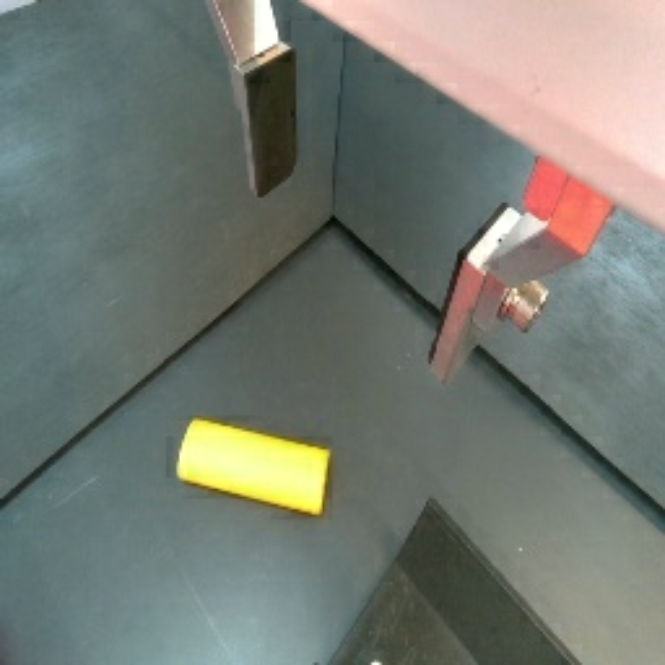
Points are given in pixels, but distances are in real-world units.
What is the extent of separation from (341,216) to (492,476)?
22.5cm

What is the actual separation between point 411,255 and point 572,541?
0.205m

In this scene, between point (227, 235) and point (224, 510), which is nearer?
point (224, 510)

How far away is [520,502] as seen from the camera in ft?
0.936

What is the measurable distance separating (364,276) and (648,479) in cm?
24.3

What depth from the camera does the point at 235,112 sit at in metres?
0.351

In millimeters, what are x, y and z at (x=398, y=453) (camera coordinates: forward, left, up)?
(302, -55, -66)

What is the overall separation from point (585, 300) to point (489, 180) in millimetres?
102

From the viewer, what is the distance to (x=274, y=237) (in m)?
0.376

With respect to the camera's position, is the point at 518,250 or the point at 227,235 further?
the point at 227,235

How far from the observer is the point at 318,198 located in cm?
39.9

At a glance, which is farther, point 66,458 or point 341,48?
point 341,48

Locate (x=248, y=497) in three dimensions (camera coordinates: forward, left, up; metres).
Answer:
(0.277, 0.052, -0.083)

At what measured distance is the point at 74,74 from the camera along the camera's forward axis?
0.288 metres

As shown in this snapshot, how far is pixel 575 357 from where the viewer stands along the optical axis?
0.990 feet

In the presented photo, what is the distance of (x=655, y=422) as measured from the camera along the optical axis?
0.910 feet

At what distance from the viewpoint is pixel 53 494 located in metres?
0.286
